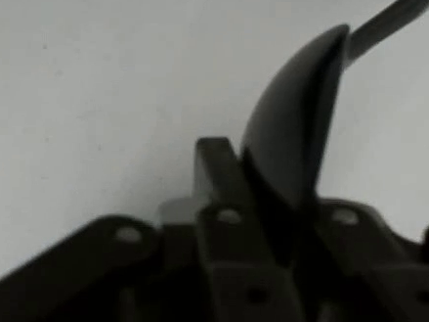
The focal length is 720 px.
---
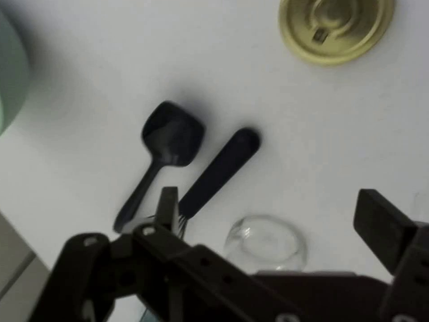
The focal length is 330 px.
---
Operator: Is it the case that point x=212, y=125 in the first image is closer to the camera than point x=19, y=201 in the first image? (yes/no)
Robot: no
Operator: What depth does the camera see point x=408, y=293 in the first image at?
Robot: 105 millimeters
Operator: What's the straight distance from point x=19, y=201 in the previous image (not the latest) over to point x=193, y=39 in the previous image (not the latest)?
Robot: 96 millimeters
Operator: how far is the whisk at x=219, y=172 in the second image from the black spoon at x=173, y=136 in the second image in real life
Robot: 54 millimeters
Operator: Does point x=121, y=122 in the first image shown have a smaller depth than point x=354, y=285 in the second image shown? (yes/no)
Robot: no
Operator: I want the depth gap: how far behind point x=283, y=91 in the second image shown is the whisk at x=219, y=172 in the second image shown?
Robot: 42 millimeters
